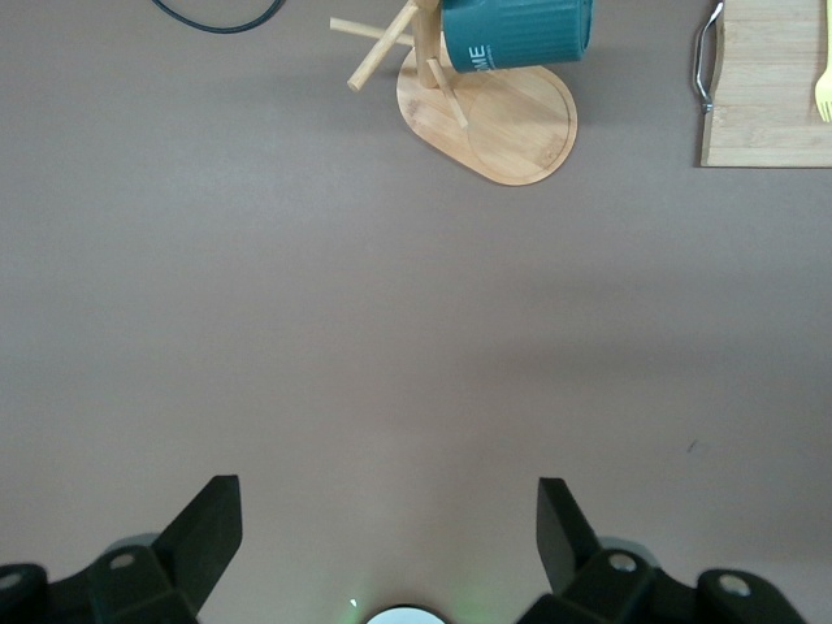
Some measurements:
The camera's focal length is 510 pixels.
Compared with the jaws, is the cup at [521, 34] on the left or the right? right
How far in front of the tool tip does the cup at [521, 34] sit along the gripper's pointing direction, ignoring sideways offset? 21.9 cm
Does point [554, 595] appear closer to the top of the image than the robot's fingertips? no
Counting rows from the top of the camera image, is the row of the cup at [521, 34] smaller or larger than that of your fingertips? smaller
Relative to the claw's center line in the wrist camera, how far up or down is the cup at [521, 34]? up 24.8 cm
